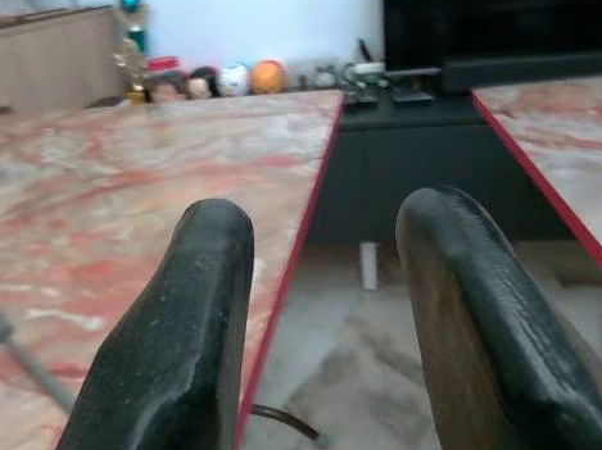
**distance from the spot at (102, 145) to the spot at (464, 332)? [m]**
Approximately 0.775 metres.

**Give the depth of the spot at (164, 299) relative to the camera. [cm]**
Approximately 6.8 centimetres.

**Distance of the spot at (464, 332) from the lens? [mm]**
I'd say 70 millimetres.

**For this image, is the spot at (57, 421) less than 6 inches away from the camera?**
No

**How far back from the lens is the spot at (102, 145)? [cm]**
About 76.5 centimetres.

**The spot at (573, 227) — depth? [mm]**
It's 434 millimetres away.

